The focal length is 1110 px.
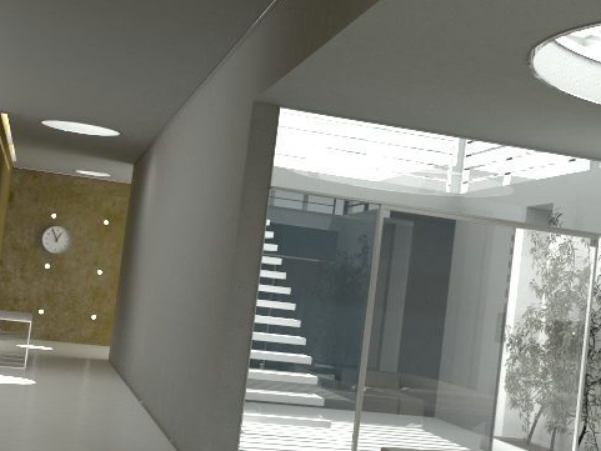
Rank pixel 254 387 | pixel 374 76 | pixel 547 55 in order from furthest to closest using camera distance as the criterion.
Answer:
pixel 254 387, pixel 374 76, pixel 547 55

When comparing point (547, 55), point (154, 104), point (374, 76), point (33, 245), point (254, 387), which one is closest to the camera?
point (547, 55)

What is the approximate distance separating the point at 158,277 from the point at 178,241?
1.55 meters

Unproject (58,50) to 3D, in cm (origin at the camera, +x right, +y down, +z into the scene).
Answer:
(-214, -155, 1013)

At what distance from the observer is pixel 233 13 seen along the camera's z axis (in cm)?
794

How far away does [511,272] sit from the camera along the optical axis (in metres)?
8.28

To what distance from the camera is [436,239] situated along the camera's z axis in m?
8.15

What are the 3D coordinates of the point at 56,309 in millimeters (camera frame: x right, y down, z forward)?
(-4758, 1652, 22314)

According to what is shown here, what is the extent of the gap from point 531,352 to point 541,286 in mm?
510

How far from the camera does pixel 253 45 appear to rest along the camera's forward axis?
8.25 meters

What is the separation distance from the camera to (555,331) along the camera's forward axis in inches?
328

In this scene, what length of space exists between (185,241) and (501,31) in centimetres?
597

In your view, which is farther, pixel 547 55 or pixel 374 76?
pixel 374 76

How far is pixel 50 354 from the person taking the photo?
18.7m

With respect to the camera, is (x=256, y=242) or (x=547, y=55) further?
(x=256, y=242)

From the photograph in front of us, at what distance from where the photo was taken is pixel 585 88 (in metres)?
6.36

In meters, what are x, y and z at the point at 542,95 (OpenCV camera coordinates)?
(1.43, -0.77, 6.45)

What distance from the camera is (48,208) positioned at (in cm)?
2235

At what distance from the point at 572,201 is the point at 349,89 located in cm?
239

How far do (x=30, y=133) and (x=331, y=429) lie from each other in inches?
388

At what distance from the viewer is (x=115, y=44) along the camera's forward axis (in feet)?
31.3

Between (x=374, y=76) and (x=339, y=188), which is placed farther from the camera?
(x=339, y=188)

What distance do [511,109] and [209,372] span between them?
9.82 feet
